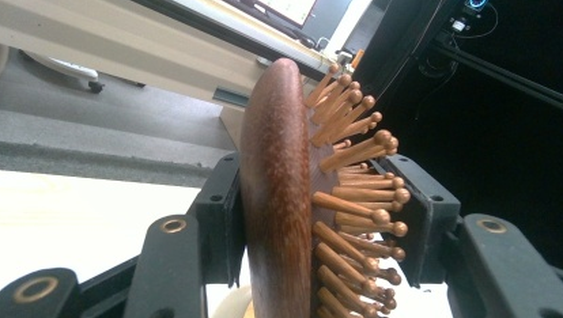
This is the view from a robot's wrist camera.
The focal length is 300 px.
(1) Looking at this photo, what's the depth of pixel x=120, y=59? I need it in millimeters.
Solution: That's 1137 millimeters.
(2) Looking at this photo, what's the depth of pixel x=142, y=180? I need it in millimeters.
Solution: That's 1234 millimeters.
(3) Looking at this photo, what's the depth of pixel x=113, y=142? I need it in millimeters.
Solution: That's 1334 millimeters.
(4) Looking at this photo, what's the depth of pixel x=356, y=228? I need it in millimeters.
Solution: That's 93 millimeters.
(5) Looking at this photo, what's the depth of pixel x=125, y=171? I need it in millimeters.
Solution: That's 1225 millimeters.
(6) Looking at this photo, what's the depth of pixel x=544, y=200? I need it in millimeters.
Solution: That's 950 millimeters.
